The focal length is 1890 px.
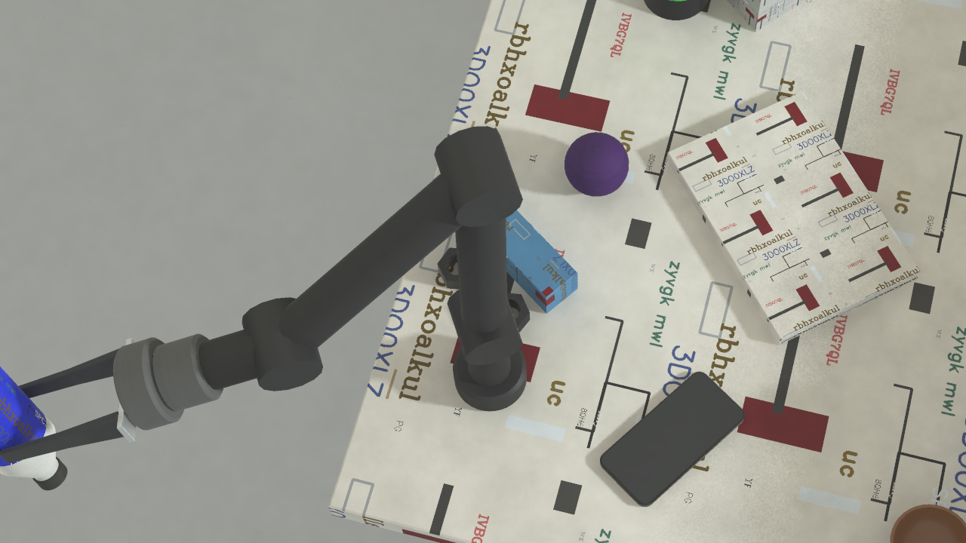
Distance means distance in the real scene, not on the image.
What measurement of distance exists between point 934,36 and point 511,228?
535 millimetres

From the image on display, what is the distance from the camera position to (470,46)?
2.878 m

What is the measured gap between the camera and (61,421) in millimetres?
2653

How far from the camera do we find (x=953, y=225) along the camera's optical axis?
79.28 inches

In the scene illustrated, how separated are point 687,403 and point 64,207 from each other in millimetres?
1214

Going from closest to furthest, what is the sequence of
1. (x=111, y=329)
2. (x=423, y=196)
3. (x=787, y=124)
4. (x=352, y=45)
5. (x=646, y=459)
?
(x=423, y=196), (x=646, y=459), (x=787, y=124), (x=111, y=329), (x=352, y=45)

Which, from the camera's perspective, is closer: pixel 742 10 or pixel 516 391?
pixel 516 391

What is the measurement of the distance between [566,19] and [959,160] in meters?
0.462

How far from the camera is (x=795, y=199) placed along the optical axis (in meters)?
2.015

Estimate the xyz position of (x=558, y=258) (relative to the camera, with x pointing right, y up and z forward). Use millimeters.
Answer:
(79, 14, 1972)

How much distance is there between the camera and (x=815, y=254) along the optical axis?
1.988 m

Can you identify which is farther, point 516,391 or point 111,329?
point 111,329

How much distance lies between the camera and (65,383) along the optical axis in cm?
172.4

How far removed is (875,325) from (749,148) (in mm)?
236

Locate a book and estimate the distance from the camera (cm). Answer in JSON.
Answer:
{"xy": [792, 217], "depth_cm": 200.7}

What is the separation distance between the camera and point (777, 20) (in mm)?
2128

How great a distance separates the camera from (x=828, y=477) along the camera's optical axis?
1.904 m

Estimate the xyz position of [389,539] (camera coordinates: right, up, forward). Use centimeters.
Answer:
(-12.6, -36.3, 256.2)
